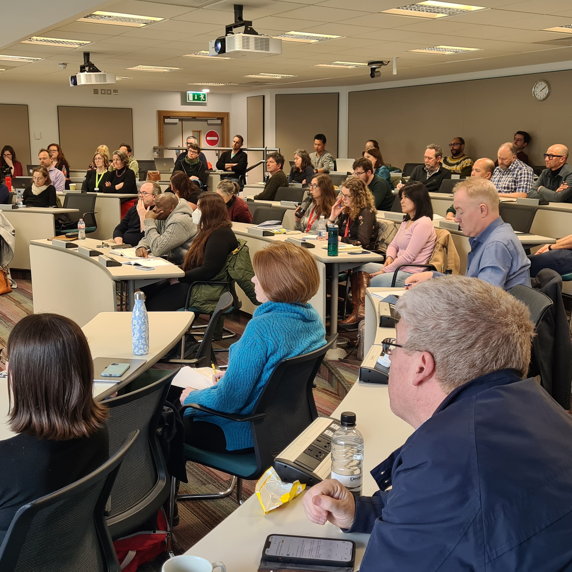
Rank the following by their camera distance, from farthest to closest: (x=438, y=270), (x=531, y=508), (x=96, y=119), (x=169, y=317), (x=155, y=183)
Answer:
(x=96, y=119)
(x=155, y=183)
(x=438, y=270)
(x=169, y=317)
(x=531, y=508)

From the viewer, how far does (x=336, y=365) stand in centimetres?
443

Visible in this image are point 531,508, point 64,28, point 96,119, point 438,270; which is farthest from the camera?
point 96,119

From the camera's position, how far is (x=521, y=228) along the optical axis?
18.1 ft

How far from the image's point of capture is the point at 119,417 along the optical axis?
176cm

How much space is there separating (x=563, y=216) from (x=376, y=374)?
430 centimetres

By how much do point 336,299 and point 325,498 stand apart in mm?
3483

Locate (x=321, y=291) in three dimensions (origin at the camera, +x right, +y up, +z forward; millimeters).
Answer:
(274, -39, 4699)

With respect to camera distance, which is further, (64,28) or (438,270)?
(64,28)

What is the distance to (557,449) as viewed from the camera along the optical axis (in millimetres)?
956

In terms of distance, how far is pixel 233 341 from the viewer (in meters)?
5.07

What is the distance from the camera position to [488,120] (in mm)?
11133

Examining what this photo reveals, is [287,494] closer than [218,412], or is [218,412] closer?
[287,494]

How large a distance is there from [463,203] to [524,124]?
841 centimetres

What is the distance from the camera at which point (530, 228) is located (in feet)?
18.7

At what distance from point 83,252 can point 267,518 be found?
3.99 metres

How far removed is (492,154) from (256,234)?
7114 millimetres

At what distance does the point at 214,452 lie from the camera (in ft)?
7.47

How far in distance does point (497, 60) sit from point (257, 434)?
359 inches

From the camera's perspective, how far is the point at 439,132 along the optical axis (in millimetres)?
12047

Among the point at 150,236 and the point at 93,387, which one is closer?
the point at 93,387

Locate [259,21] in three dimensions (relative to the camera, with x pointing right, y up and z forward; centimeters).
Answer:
(-28, 283, 652)

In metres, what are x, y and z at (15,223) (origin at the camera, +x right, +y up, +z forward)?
(-3.34, 0.77, 7.54)
